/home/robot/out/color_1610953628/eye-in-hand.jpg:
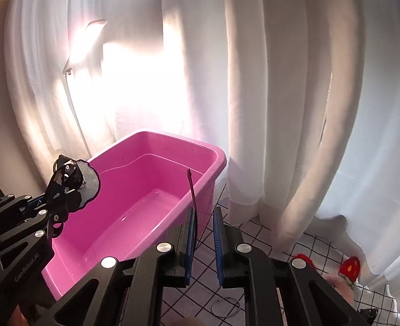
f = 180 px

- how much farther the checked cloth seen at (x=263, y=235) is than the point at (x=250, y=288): 30.3 centimetres
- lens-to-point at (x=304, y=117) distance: 20.3 centimetres
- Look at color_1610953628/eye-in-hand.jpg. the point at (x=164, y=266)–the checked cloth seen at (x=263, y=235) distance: 34.6 centimetres
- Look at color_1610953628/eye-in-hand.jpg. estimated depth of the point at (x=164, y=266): 6.8 centimetres
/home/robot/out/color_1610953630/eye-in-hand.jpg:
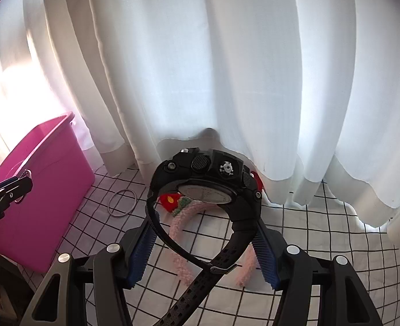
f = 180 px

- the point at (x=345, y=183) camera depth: 23.2 centimetres
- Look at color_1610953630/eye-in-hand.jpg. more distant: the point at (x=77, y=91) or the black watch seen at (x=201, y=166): The point at (x=77, y=91)
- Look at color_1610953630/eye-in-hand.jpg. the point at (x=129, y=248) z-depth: 7.4 centimetres
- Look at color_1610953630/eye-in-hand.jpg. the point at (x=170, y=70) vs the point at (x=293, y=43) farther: The point at (x=170, y=70)
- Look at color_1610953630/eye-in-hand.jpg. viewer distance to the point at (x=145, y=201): 33.2 centimetres
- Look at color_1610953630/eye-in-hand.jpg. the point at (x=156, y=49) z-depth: 22.2 centimetres
